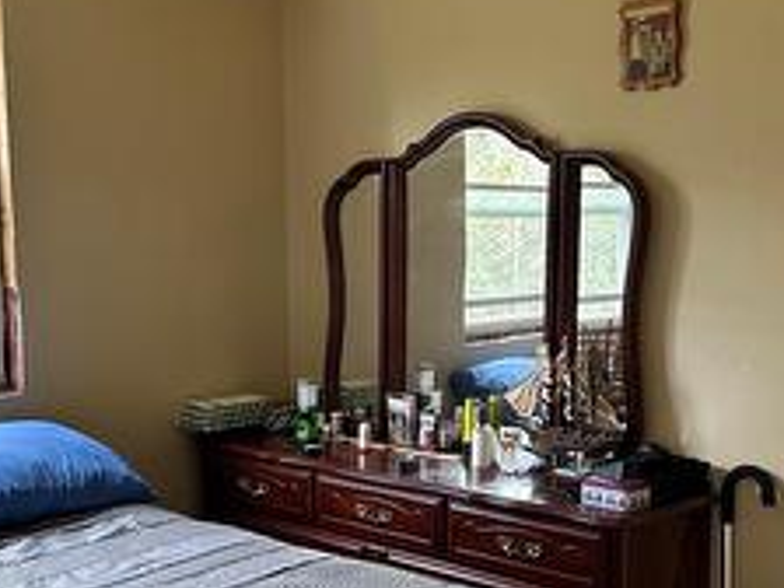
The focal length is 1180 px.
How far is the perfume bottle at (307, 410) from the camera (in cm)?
379.7
